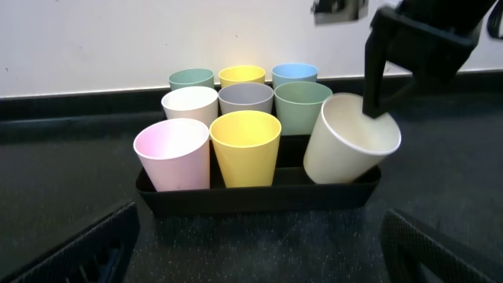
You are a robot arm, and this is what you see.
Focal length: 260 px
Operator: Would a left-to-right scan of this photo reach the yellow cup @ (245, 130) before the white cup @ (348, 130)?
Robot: yes
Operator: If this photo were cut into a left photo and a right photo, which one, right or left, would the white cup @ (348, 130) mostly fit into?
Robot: right
